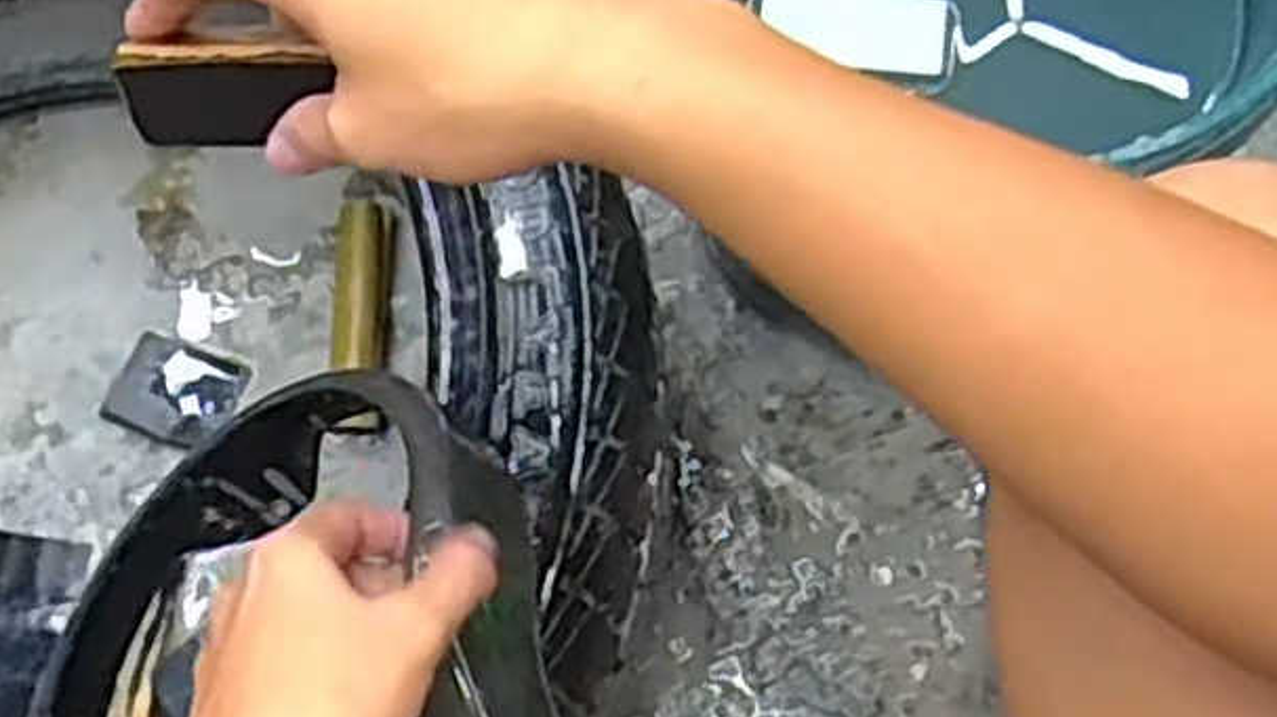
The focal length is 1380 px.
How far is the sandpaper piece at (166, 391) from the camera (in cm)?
81.8
